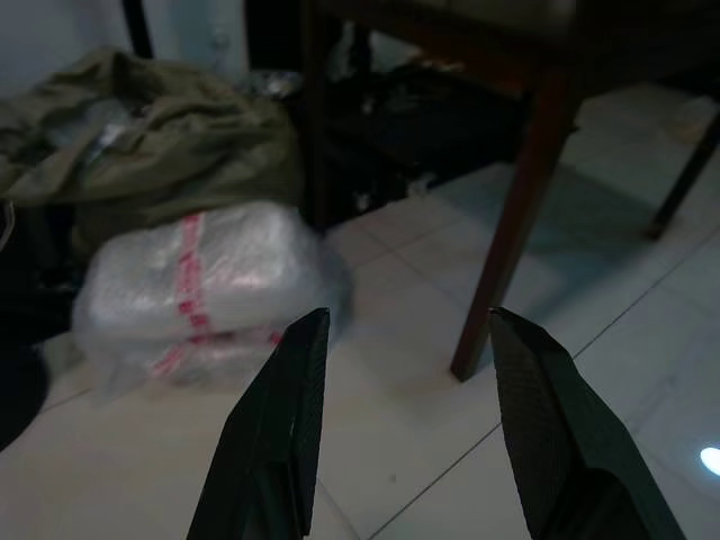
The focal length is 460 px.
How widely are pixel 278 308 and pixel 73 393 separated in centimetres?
53.3

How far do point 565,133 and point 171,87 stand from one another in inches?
33.11

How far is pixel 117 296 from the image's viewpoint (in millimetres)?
841

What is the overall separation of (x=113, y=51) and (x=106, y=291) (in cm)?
53.2

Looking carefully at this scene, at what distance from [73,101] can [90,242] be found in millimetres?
299

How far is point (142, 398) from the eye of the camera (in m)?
1.01

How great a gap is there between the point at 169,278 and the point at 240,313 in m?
0.15

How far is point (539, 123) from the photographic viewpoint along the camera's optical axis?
0.65 meters

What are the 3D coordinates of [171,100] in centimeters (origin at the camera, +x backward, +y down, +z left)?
(-96.8, -34.9, 40.0)

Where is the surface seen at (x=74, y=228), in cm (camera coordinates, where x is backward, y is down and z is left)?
(-107.8, -8.6, 67.4)

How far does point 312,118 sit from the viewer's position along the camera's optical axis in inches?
43.04

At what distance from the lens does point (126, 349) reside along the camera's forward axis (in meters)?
0.88

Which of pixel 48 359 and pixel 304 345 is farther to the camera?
pixel 48 359

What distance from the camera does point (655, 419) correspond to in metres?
0.97

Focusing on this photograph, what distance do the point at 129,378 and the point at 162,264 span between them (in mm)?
274

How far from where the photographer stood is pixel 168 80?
103.6cm

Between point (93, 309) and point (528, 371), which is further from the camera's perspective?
point (93, 309)

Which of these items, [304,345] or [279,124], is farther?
[279,124]

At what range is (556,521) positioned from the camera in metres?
0.07

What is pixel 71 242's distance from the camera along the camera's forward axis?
1.08 meters

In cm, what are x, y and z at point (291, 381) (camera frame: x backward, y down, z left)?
(-8.0, 2.0, 1.2)
